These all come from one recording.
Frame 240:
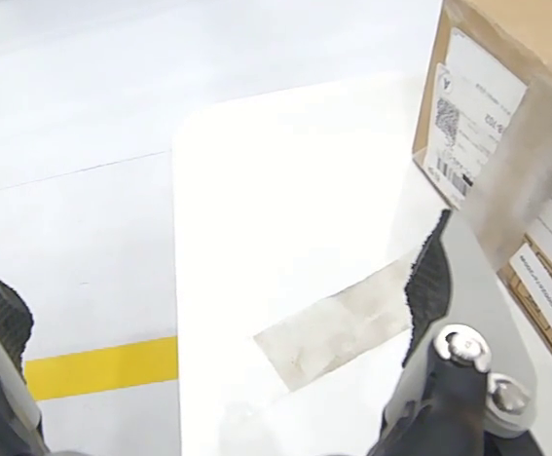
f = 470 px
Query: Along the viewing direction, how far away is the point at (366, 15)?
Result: 1.68 m
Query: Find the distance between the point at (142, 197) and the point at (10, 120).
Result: 0.69 m
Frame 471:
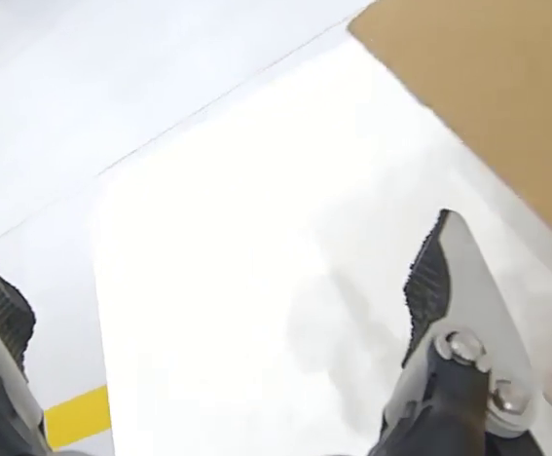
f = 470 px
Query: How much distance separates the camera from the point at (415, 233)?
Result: 0.28 m
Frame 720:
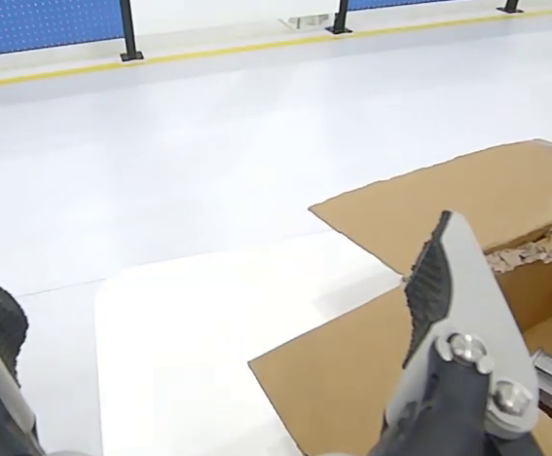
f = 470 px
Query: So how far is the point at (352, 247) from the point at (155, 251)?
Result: 0.97 m
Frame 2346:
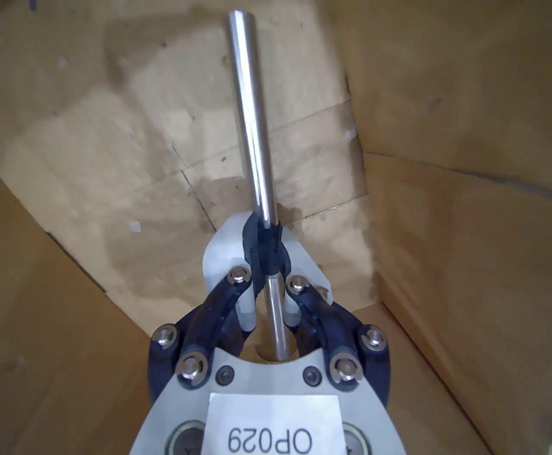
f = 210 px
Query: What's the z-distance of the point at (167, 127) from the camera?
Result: 0.49 m
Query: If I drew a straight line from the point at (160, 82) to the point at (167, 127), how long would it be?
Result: 0.09 m
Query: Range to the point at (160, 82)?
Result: 0.45 m
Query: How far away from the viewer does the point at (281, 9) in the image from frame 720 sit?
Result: 2.87 m
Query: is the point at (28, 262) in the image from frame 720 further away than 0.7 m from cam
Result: yes
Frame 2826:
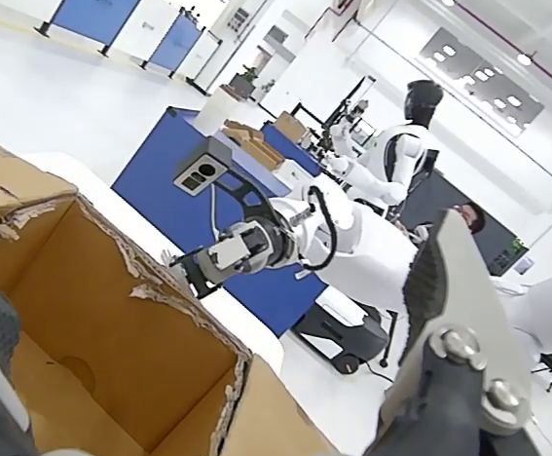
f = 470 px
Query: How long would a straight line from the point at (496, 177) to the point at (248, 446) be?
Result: 8.17 m
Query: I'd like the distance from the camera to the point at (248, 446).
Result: 0.32 m
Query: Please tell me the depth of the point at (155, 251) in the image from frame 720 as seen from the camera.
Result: 1.45 m
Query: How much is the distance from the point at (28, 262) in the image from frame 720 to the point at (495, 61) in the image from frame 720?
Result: 2.82 m
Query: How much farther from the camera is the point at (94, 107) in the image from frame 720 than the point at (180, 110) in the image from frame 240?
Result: 0.74 m
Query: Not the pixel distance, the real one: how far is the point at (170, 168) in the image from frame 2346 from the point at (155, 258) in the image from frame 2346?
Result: 0.30 m
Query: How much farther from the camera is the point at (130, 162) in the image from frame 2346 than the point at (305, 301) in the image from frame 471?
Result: 0.24 m
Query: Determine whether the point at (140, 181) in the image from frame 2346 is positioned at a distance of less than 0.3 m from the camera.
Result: no
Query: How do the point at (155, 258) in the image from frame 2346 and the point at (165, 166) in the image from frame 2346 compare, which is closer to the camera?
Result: the point at (165, 166) in the image from frame 2346
